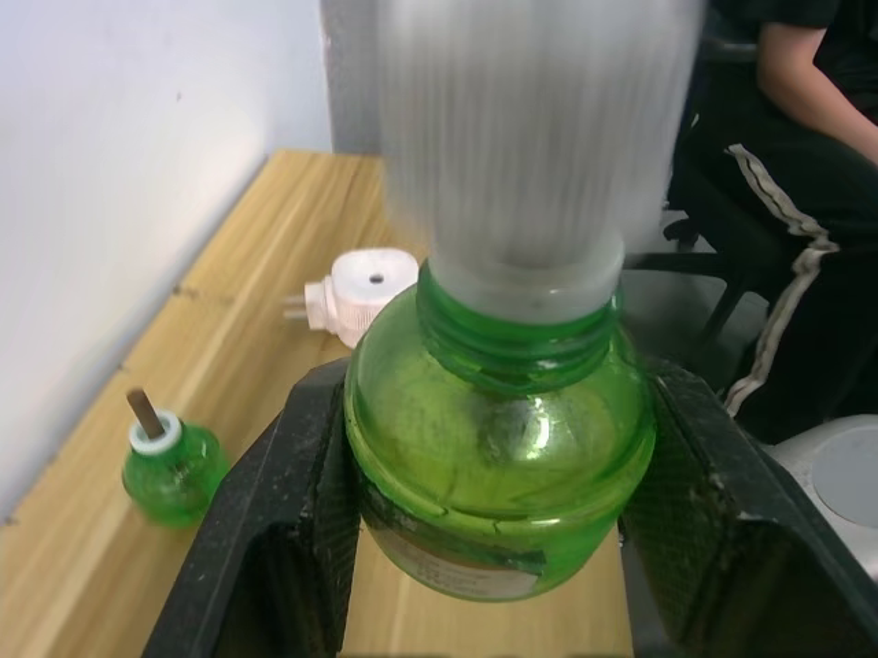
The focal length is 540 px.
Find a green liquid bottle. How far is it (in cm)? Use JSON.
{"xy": [494, 453], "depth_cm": 6.3}
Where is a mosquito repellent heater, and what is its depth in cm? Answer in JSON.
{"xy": [364, 285], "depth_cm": 33.0}
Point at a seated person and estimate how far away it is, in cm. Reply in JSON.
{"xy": [810, 82], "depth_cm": 82.8}
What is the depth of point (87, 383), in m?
0.32
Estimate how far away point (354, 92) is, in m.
0.69
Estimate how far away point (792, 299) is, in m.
0.85
